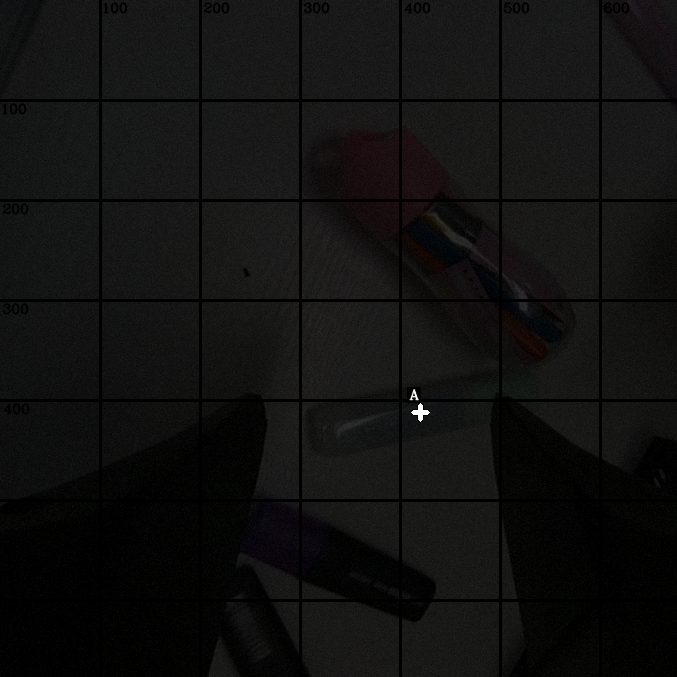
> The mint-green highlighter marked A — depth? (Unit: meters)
About 0.265 m from the camera.
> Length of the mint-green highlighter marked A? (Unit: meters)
0.120 m.
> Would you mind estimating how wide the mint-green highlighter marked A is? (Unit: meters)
I'd put it at 0.025 m.
